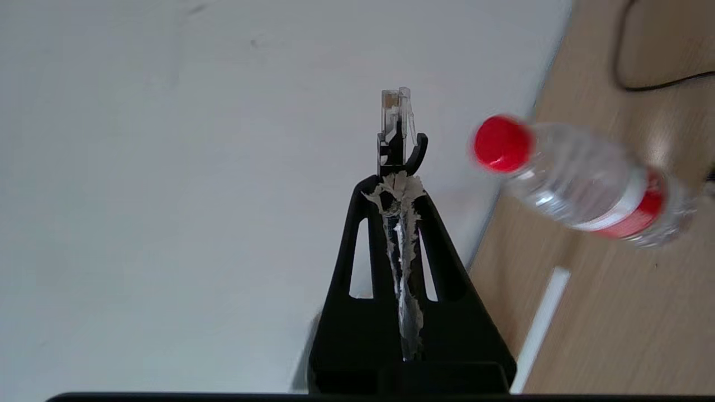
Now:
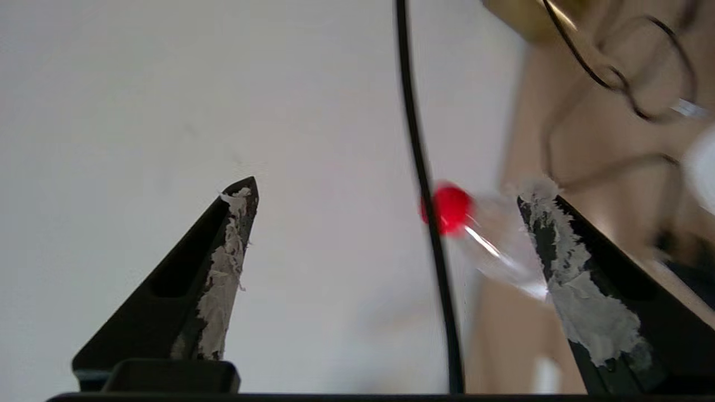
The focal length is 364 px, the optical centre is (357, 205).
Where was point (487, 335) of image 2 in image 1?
[505, 231]
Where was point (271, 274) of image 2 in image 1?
[301, 171]
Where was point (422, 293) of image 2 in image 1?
[448, 190]
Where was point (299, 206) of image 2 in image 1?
[328, 99]
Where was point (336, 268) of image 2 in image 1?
[366, 165]
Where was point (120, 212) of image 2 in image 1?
[141, 108]
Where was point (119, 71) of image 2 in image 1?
out of view
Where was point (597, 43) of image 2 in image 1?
out of view
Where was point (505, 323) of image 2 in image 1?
[526, 223]
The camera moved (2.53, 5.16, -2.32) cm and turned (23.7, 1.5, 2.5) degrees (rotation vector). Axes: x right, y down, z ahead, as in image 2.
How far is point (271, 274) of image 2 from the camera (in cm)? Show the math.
In image 1: (301, 171)
Lens distortion: small
Without the rotation = (301, 171) rotated by (-23.7, -1.5, -2.5) degrees = (290, 329)
Shift in y = 329 − 274 = 55 px
Pixels from centre = 329 − 205 = 124 px
Depth = (focal length × move down − pixels from centre × move ahead) ÷ shift = (364 × 5.16 − 124 × (-2.32)) ÷ 55 = (1878.24 − (-287.68)) ÷ 55 = 2165.92 ÷ 55 = 39.4 cm
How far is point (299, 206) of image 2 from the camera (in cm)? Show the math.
In image 1: (328, 99)
Lens distortion: small
Without the rotation = (328, 99) rotated by (-23.7, -1.5, -2.5) degrees = (318, 254)
Shift in y = 254 − 206 = 48 px
Pixels from centre = 254 − 205 = 49 px
Depth = (focal length × move down − pixels from centre × move ahead) ÷ shift = (364 × 5.16 − 49 × (-2.32)) ÷ 48 = (1878.24 − (-113.68)) ÷ 48 = 1991.92 ÷ 48 = 41.5 cm
